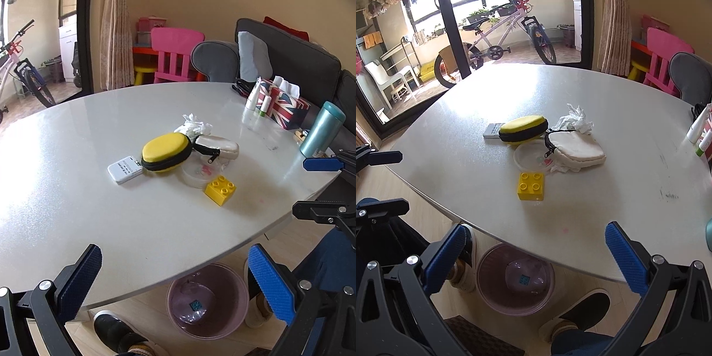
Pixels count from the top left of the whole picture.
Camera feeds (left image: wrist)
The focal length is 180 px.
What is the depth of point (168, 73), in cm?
107.0
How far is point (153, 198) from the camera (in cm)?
24.7
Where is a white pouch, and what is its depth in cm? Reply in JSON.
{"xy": [218, 146], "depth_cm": 26.2}
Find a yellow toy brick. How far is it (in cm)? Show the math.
Location: (220, 188)
Endpoints: (211, 182), (229, 198)
Size in the image = √((229 - 211)² + (198 - 182)²) = 24 px
Physical size ≈ 3.3 cm
Depth = focal length · physical size / size in the image = 180 · 3.3 / 24 = 24.8 cm
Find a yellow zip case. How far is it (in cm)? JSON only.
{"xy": [166, 152], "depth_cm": 23.7}
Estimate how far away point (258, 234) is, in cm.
23.9
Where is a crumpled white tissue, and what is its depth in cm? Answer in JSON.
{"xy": [193, 125], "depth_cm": 31.0}
